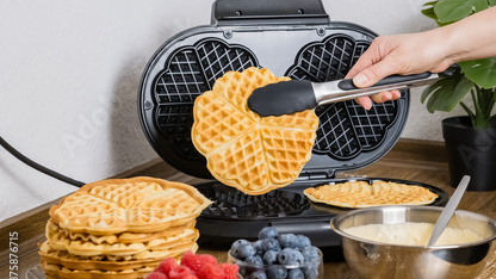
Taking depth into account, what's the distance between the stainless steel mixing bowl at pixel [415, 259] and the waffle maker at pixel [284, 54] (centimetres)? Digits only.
47.5
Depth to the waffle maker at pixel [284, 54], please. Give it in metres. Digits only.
1.725
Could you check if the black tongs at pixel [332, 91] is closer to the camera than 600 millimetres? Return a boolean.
false
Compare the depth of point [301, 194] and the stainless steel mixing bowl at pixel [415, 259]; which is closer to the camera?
stainless steel mixing bowl at pixel [415, 259]
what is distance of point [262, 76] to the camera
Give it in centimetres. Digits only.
162.1
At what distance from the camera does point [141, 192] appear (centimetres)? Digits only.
146.6
